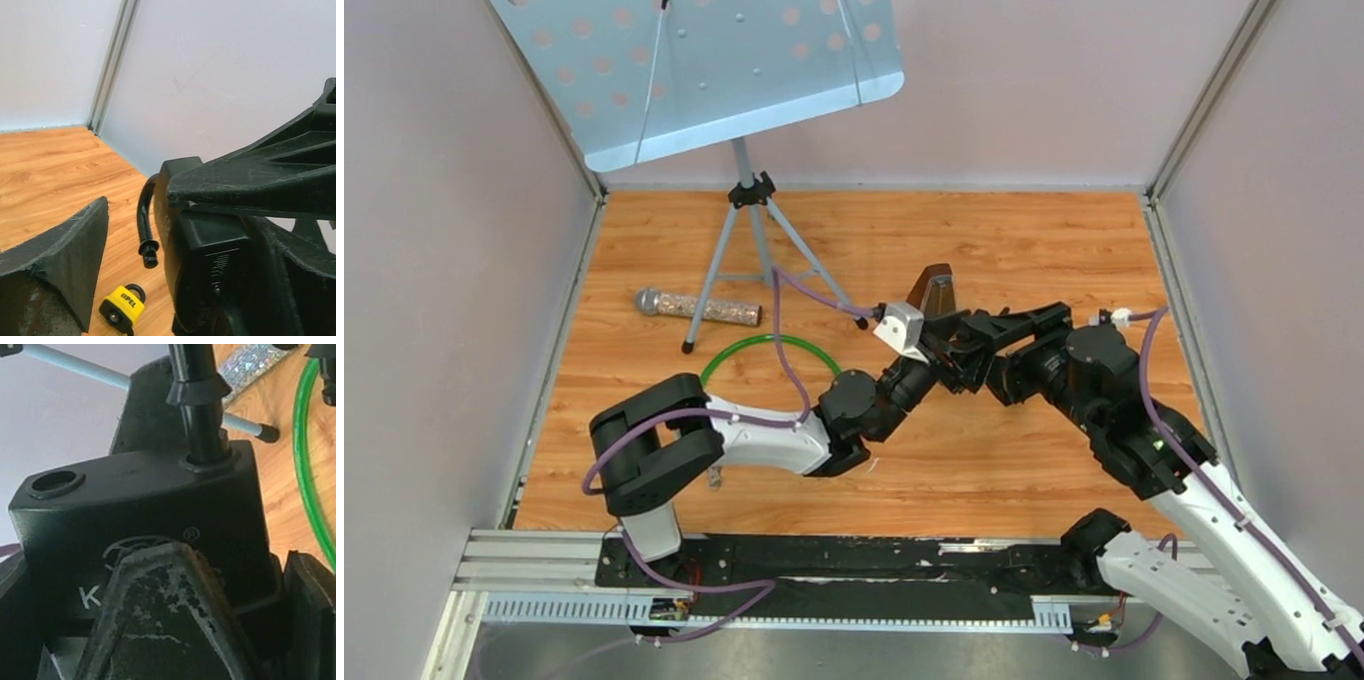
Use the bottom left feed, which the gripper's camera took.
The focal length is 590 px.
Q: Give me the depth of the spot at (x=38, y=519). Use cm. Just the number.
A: 11.9
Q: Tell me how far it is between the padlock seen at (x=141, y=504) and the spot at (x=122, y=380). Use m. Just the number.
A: 0.452
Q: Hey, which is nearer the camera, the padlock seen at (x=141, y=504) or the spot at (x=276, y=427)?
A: padlock seen at (x=141, y=504)
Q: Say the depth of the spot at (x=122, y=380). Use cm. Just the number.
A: 54.9
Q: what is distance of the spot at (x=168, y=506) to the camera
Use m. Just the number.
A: 0.116
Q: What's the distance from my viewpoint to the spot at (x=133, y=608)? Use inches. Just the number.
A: 4.3
